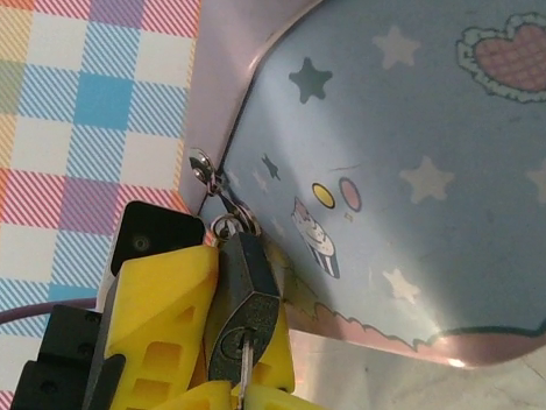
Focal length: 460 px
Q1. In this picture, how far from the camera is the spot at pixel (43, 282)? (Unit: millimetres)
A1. 691 mm.

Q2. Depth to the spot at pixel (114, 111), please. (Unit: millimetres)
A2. 744 mm.

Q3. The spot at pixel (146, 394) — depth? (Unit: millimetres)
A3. 124 mm.

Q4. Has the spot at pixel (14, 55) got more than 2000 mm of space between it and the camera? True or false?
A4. False.

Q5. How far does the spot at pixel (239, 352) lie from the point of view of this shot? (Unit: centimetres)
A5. 11.2 cm.

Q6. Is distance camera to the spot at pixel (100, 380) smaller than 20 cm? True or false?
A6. True.

